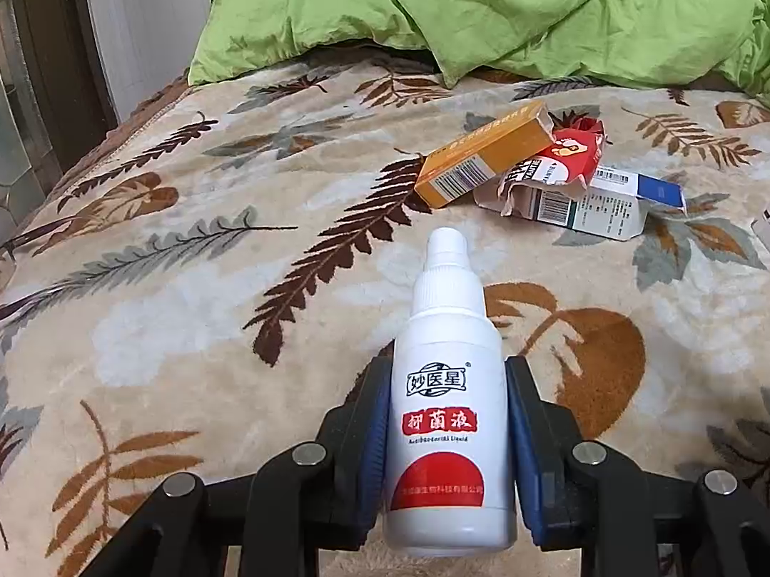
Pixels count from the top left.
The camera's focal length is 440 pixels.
Judging sizes from this photo as if everything were the same distance away, would you overestimate or underestimate the size of the white spray bottle seen at x=451, y=422 relative to the red packet seen at x=564, y=157?
=> Overestimate.
Towing the red packet seen at x=564, y=157 and the white spray bottle seen at x=451, y=422 away from the lens together, is the white spray bottle seen at x=451, y=422 the trailing one?
=> Yes.
If the robot collected items in top-down order as shown in the photo, which of the red packet seen at x=564, y=157 or the white spray bottle seen at x=451, y=422 would be collected later?
=> The white spray bottle.
